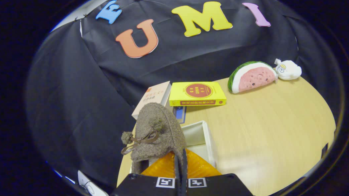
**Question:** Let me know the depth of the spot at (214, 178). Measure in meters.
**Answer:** 0.056 meters.

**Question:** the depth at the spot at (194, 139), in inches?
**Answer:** 11.4 inches.

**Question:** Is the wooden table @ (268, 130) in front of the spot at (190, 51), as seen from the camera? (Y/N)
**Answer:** Y.

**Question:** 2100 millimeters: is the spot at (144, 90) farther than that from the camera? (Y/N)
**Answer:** N.

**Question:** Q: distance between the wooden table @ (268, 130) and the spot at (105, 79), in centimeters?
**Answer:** 118.1 centimeters.

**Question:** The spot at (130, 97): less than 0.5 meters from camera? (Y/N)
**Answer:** N.

